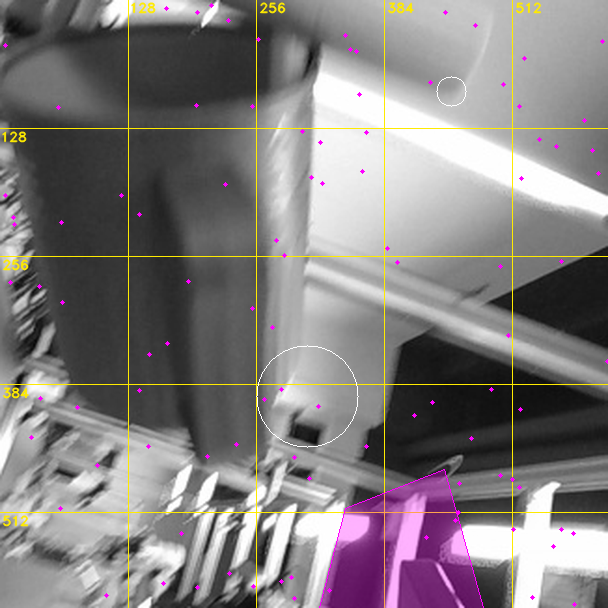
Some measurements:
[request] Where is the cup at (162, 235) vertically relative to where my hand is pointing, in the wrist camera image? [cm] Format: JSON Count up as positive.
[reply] {"up_cm": 7.6}
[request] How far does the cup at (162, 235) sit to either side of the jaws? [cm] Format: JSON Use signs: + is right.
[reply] {"right_cm": -0.7}
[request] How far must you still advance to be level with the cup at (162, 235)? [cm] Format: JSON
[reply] {"estimate_cm": 1.3}
